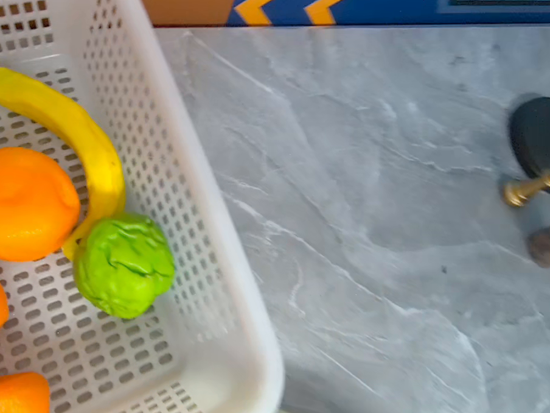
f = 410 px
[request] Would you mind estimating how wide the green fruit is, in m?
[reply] 0.065
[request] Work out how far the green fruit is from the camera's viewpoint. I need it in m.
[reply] 0.264
